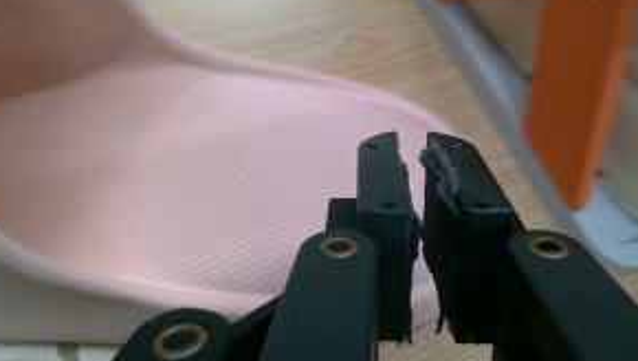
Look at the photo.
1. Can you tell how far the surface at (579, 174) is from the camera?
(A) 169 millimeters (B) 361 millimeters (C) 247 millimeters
A
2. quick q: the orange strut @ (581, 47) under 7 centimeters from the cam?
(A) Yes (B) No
B
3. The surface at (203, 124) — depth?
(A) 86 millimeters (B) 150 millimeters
B
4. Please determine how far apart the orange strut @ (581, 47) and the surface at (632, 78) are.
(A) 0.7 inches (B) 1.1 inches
B
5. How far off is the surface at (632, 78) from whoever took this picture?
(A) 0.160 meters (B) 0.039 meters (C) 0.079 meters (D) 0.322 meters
A
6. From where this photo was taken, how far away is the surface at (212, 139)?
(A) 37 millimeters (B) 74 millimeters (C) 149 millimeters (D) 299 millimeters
C
